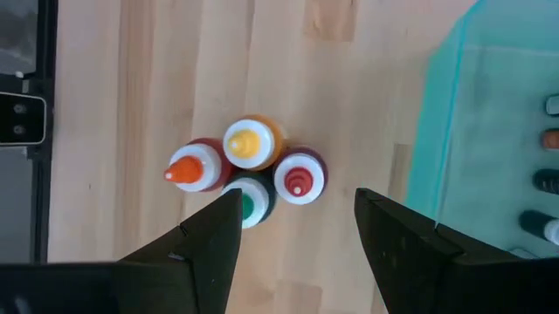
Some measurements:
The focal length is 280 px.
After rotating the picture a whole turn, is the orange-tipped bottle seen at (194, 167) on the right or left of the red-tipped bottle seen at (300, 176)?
Left.
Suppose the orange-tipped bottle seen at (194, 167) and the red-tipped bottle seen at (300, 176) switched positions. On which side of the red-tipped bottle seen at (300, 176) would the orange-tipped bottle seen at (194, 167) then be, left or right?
Right.
